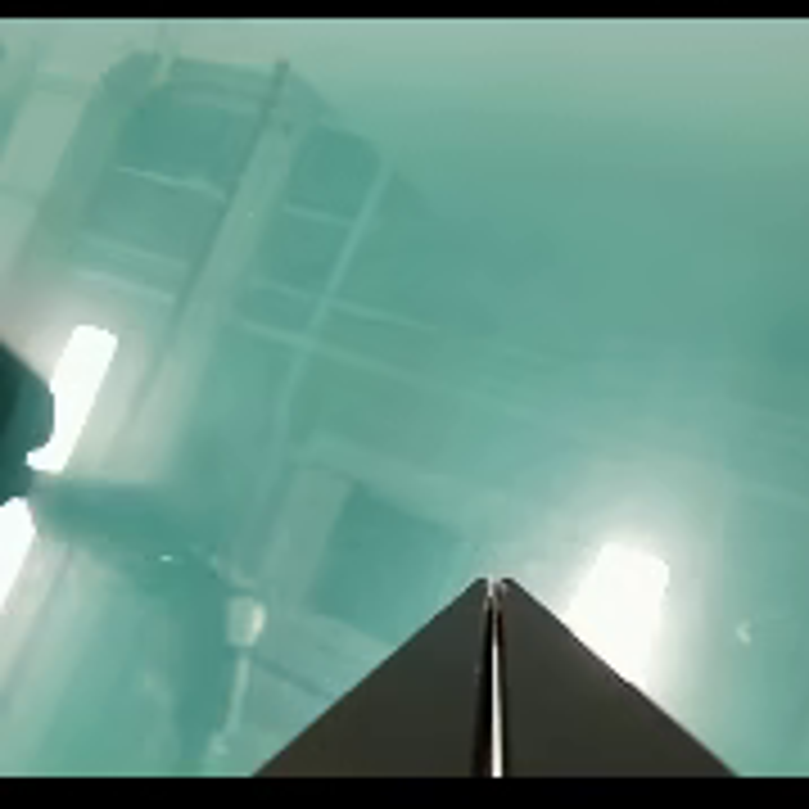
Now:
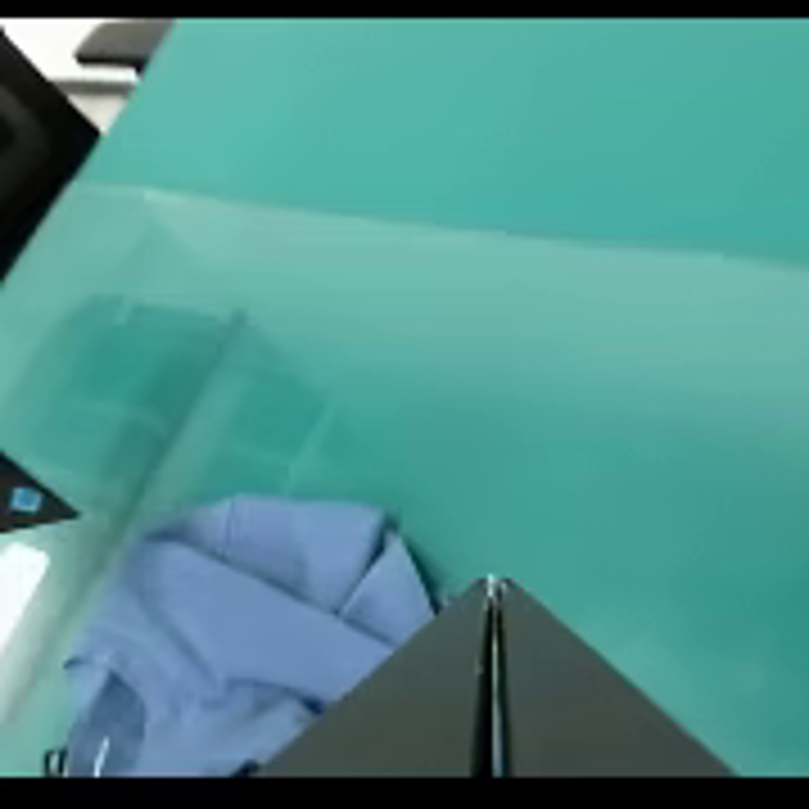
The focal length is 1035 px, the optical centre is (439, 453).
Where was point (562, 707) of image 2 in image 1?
on the gripper
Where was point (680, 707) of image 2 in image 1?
[736, 475]
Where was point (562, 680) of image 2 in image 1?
on the gripper
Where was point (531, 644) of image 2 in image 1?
on the gripper
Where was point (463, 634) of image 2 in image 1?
on the gripper
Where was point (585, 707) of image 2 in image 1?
on the gripper
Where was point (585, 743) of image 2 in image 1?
on the gripper
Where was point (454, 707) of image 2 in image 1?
on the gripper
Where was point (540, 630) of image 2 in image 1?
on the gripper
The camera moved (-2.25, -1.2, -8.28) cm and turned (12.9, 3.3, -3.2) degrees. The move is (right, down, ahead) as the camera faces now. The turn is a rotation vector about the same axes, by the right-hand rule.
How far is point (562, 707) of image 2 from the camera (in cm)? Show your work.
Same point in image 1: it moves with the camera, so can't triangulate
Depth by eye ≈ 11.8 cm
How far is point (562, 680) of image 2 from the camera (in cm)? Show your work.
Same point in image 1: it moves with the camera, so can't triangulate
Depth by eye ≈ 12.6 cm
